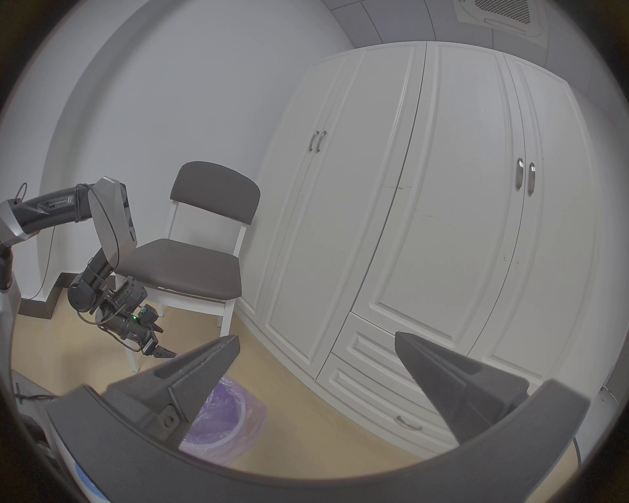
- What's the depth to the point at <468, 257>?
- 0.371 meters
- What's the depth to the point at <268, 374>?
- 0.651 meters
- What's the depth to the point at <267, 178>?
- 0.880 meters
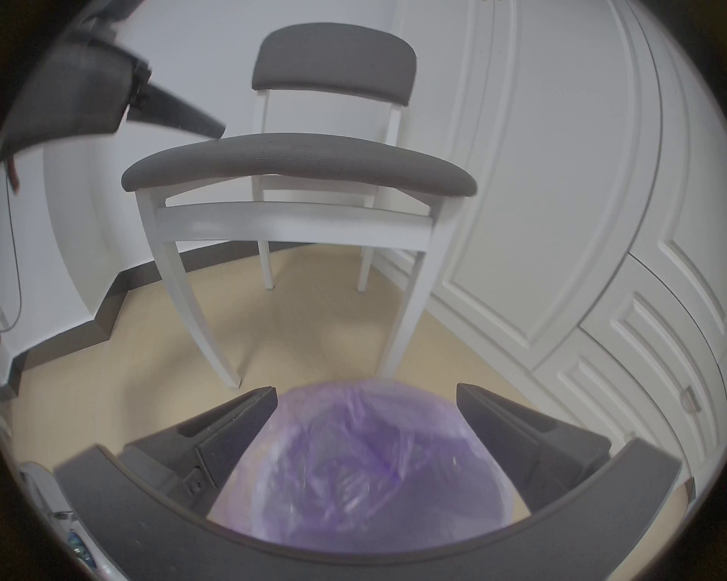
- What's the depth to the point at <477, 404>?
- 0.071 meters
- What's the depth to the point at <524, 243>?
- 0.350 meters
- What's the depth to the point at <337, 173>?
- 0.136 meters
